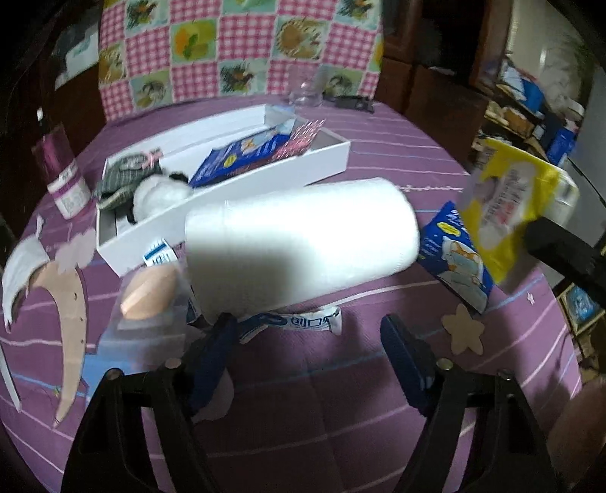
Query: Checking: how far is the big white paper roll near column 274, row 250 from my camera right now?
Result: 11.6 cm
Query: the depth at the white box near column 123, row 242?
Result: 13.6 cm
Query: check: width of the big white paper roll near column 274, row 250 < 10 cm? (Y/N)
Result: Y
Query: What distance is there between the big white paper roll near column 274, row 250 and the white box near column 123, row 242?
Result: 12.7 cm
